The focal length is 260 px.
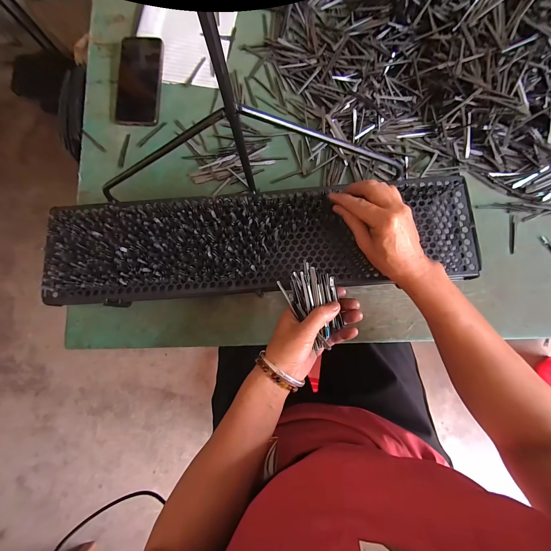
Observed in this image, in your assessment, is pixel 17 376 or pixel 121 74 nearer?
pixel 121 74

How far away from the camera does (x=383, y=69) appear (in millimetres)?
458

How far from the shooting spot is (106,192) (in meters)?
0.364

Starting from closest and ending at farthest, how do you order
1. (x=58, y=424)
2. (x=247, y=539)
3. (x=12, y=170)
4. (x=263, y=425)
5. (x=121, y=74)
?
(x=247, y=539) < (x=263, y=425) < (x=121, y=74) < (x=58, y=424) < (x=12, y=170)

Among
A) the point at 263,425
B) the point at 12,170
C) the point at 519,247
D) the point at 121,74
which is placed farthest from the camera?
the point at 12,170

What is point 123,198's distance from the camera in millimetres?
448

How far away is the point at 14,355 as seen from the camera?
1.004 metres

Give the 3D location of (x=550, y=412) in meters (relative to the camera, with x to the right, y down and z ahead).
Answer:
(0.261, 0.130, 0.250)

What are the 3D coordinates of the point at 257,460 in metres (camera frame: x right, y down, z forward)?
(-0.020, 0.207, 0.295)

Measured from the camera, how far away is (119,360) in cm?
103.3

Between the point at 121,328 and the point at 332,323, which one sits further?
the point at 121,328

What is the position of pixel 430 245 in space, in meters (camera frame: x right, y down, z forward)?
(0.215, -0.041, 0.364)

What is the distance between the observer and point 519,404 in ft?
0.858

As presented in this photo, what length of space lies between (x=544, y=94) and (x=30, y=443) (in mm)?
1790

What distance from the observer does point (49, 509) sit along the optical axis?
3.048ft

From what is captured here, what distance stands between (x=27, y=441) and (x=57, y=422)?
181mm

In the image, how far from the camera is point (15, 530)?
1.036 m

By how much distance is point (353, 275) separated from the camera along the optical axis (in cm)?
35.8

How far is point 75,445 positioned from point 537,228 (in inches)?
59.16

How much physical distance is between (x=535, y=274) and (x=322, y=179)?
0.368 meters

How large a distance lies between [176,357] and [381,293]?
86.1 cm

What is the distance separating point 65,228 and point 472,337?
1.721 feet
